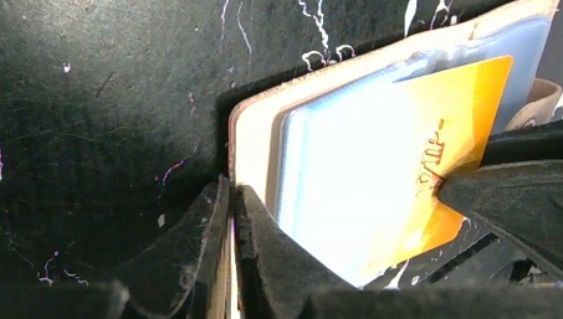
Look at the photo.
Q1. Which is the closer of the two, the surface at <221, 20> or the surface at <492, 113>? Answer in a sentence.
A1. Comparing how far the surface at <221, 20> and the surface at <492, 113> are from the camera, the nearer is the surface at <221, 20>.

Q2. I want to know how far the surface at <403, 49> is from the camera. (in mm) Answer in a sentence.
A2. Along the camera's viewing axis, the surface at <403, 49> is 169 mm out.

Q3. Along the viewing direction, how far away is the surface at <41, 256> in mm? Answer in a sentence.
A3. The camera is separated from the surface at <41, 256> by 121 mm.

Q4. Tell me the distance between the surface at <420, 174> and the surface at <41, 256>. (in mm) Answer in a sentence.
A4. The distance separating the surface at <420, 174> and the surface at <41, 256> is roughly 130 mm.

